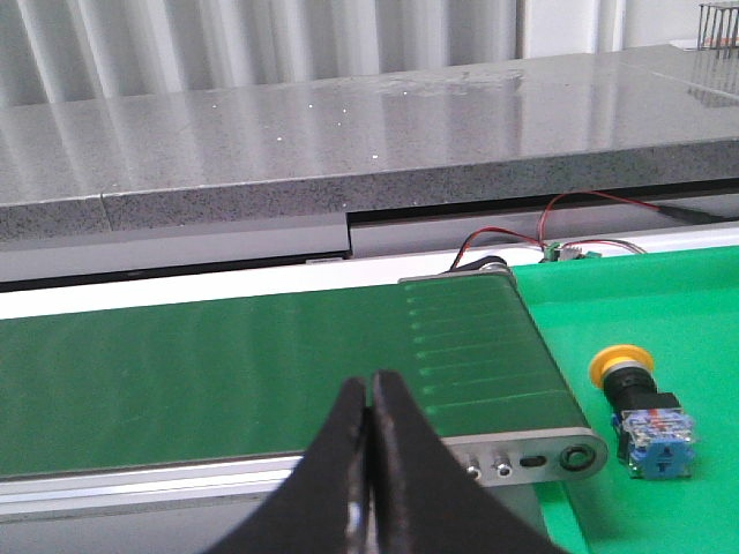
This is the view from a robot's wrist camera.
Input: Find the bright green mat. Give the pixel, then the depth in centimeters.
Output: (x=680, y=312), 44.4 cm
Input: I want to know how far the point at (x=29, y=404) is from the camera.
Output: About 30.8 cm.
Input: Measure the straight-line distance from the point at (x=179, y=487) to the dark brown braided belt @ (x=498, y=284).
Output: Not found.
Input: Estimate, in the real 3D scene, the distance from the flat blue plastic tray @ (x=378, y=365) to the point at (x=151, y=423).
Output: No flat blue plastic tray visible.
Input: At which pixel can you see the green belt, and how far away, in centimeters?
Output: (x=231, y=369), 32.0 cm
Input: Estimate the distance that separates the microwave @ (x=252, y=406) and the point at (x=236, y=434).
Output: No microwave in this image.
